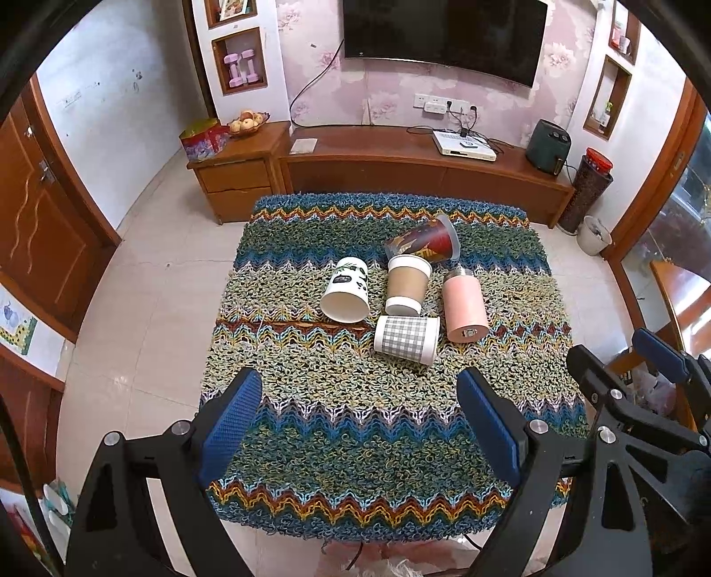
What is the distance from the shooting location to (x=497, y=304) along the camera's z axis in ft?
1.449

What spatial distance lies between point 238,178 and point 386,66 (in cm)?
100.8

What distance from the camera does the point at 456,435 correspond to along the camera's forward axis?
0.335 meters

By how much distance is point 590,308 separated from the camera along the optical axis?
1.155m

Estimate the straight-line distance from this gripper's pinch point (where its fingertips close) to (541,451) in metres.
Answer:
0.092

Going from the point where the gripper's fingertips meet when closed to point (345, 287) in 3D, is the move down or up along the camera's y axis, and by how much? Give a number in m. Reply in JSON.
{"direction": "up", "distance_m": 0.047}

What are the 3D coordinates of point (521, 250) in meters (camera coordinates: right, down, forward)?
(0.355, -0.101, 0.507)

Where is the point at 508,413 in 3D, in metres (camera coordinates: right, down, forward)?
(0.052, 0.040, 0.077)

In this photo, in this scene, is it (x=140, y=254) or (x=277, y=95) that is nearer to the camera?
(x=277, y=95)

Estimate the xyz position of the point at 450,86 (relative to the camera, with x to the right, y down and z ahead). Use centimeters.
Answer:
(53.1, -119.1, 114.1)

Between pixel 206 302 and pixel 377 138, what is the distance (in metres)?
1.258

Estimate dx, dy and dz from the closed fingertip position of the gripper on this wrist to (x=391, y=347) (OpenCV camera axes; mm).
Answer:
(46, 34, 234)

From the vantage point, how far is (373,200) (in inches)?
22.99

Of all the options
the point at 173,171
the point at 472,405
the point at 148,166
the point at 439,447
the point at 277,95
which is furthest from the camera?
the point at 173,171

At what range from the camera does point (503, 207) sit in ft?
1.894

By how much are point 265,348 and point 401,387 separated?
0.710 ft

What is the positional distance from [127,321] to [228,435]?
65.63 inches

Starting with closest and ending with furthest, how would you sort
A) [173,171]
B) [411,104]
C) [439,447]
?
[439,447]
[411,104]
[173,171]

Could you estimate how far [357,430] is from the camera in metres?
0.346

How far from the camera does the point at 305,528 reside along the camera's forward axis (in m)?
0.268

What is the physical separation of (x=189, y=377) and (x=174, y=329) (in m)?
0.281

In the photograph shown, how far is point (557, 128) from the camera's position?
1.042m

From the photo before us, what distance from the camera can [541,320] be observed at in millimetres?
420

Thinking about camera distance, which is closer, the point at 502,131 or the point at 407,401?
the point at 407,401

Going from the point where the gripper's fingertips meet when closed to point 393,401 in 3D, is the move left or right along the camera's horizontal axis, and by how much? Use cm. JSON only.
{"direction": "right", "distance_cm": 5.1}

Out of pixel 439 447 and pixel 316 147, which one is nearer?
pixel 439 447

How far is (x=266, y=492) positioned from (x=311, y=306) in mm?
304
